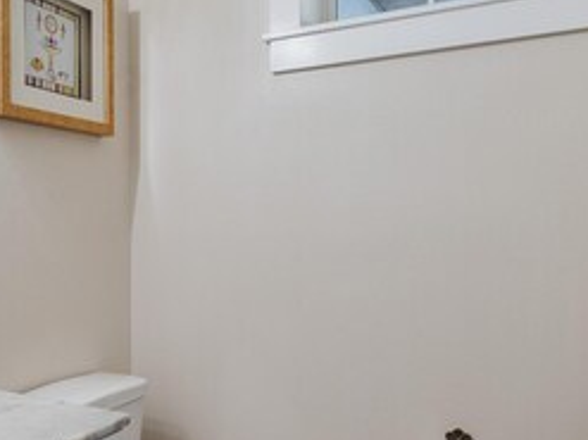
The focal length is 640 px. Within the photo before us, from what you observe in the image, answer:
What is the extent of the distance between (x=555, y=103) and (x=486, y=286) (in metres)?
0.46

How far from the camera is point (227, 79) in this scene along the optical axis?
6.31 feet

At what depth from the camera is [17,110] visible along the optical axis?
1.52m

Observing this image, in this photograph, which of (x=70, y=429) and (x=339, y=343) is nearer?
(x=70, y=429)

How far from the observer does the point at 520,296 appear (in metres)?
1.66

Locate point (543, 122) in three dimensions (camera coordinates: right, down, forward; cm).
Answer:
(56, -23, 165)

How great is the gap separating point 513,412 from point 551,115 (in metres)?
0.72

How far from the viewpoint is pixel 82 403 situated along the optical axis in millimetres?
1523

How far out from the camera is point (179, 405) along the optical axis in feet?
6.46

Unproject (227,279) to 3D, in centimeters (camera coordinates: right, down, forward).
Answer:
(-22, 18, 191)

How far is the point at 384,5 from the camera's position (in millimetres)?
1944

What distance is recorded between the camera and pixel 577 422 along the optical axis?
1.61m

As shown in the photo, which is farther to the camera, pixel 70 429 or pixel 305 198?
pixel 305 198

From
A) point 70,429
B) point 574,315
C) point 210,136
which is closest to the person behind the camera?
point 70,429

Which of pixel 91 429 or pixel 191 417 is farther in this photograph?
pixel 191 417

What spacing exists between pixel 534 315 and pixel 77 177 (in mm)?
1259

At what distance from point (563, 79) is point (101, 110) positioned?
1210 millimetres

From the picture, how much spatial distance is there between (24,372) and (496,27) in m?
1.46

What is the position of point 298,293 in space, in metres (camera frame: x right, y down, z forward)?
(-0.01, 0.21, 1.84)

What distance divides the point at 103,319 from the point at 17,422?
88cm

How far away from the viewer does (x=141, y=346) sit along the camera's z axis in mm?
2021

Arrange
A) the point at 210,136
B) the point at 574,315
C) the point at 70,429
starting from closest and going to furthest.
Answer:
1. the point at 70,429
2. the point at 574,315
3. the point at 210,136

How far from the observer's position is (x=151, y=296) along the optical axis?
2012 mm
